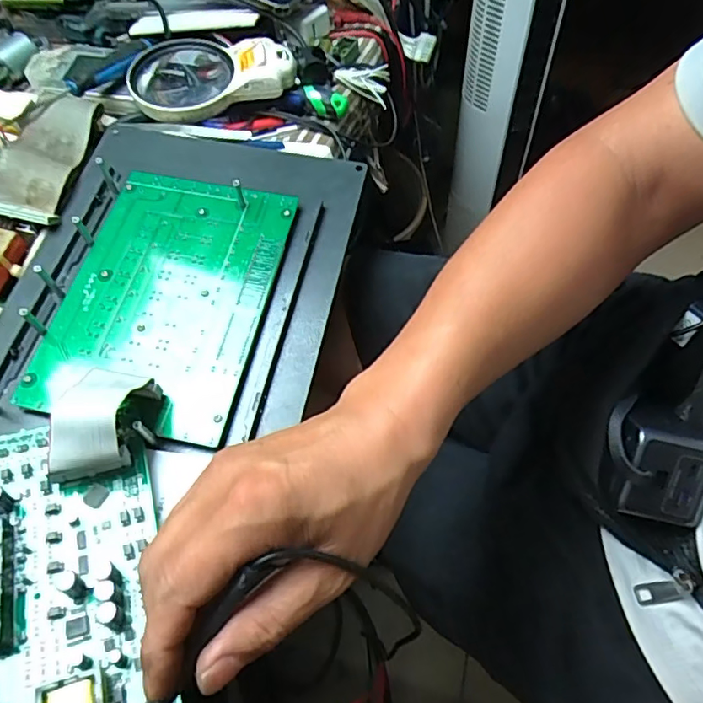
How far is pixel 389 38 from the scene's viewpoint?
0.624m

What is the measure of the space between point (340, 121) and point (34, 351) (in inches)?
13.31

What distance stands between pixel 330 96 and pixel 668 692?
1.718 ft

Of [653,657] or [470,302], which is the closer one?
[470,302]

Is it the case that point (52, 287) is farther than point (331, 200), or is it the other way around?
point (331, 200)

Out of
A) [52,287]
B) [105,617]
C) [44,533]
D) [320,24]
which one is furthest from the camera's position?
[320,24]

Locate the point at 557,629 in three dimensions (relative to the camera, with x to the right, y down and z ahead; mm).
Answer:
(141, 191, 374)

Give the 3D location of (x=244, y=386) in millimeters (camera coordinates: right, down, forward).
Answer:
(-70, 23, 358)

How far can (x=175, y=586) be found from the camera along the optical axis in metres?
0.204

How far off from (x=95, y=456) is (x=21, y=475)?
0.171 feet

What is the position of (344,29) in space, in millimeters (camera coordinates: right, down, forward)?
(-8, -350, 593)

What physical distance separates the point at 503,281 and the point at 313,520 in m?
0.161

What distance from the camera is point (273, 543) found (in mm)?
211

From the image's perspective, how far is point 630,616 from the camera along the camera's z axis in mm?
348

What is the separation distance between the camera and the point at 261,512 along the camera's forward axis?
20.8cm

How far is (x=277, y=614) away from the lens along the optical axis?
0.716 feet

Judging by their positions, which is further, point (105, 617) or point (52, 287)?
point (52, 287)

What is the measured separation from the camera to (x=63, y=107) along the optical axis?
0.443m

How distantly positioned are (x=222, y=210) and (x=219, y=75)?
0.146 m

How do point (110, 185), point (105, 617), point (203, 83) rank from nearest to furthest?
point (105, 617), point (110, 185), point (203, 83)

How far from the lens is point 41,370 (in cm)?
35.1

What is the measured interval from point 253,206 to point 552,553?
33.6 centimetres

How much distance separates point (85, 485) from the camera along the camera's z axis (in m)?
0.307
